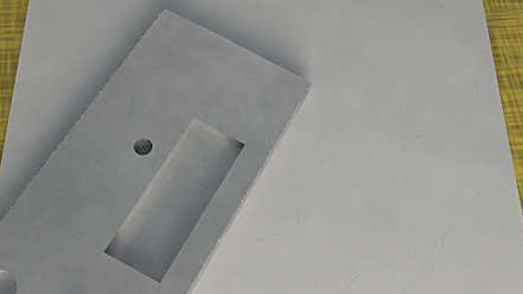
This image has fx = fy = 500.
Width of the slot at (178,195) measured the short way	3.2cm
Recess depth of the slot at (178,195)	0.8cm
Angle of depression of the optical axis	66°
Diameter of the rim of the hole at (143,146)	1.0cm
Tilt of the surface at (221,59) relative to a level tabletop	0°
